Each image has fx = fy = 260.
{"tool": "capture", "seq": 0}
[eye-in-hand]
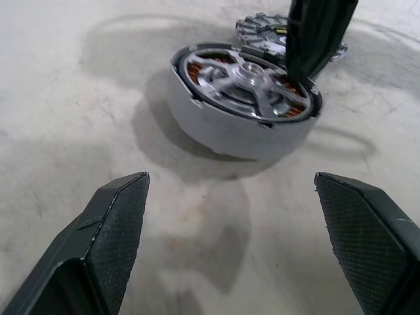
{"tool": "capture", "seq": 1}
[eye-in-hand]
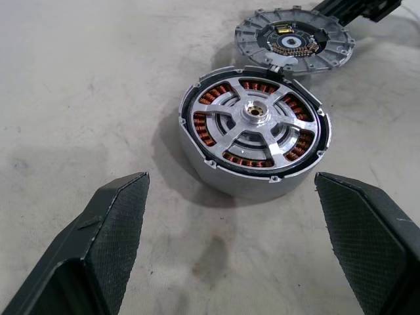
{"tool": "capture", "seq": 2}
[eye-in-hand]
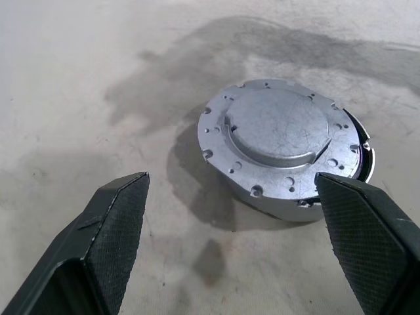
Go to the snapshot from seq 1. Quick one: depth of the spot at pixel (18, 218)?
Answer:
147 millimetres
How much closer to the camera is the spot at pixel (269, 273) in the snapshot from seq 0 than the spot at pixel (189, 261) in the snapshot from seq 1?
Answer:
25 millimetres
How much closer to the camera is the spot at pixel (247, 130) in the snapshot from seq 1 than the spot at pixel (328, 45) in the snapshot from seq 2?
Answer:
90 millimetres
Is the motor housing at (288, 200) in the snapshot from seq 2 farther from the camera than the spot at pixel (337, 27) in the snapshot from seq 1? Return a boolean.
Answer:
false
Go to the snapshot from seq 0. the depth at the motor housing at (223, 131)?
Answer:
129 millimetres
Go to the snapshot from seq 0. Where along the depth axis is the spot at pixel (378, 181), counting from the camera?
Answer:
152 millimetres
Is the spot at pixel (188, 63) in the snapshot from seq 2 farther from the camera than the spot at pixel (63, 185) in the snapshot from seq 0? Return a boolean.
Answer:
true
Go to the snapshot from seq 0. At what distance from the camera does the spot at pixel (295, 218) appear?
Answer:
130 millimetres
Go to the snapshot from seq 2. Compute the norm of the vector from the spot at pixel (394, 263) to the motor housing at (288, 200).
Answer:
68 millimetres
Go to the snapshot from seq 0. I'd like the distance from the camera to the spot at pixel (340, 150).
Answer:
161 millimetres
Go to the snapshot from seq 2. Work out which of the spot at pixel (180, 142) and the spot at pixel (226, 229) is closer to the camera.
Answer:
the spot at pixel (226, 229)
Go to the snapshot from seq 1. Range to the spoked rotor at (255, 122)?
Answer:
157 millimetres
